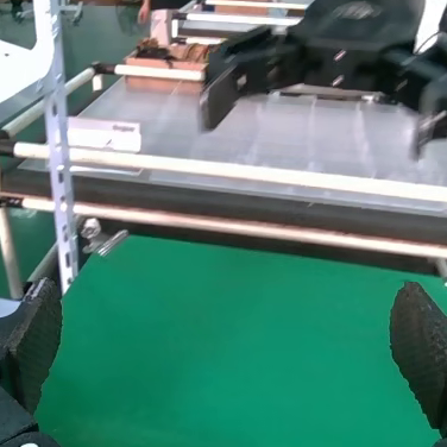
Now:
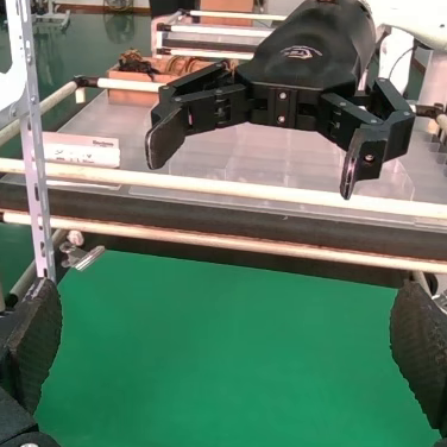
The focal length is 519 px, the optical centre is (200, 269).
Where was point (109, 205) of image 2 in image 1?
[130, 191]
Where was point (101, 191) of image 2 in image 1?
[121, 177]
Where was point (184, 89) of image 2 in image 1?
[236, 50]
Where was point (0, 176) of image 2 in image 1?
[19, 162]
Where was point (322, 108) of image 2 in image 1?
[382, 69]
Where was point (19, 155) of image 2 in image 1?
[41, 137]
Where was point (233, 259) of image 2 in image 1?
[256, 246]
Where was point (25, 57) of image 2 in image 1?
[52, 32]
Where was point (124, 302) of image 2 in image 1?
[148, 287]
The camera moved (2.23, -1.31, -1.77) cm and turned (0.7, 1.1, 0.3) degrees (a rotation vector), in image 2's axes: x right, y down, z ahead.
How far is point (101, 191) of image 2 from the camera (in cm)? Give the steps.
Same point in image 1: (121, 177)
Lens distortion: small
Without the rotation = (121, 177) rotated by (-0.7, -1.1, -0.3) degrees = (110, 184)
Shift in x = 110 - 101 = 9 px, too small to triangulate
Depth ≈ 104.1 cm
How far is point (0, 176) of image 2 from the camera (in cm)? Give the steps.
Same point in image 1: (19, 162)
Lens distortion: small
Without the rotation = (19, 162) rotated by (-0.7, -1.1, -0.3) degrees = (8, 169)
Shift in x = 8 - 0 = 8 px, too small to triangulate
Depth ≈ 107.1 cm
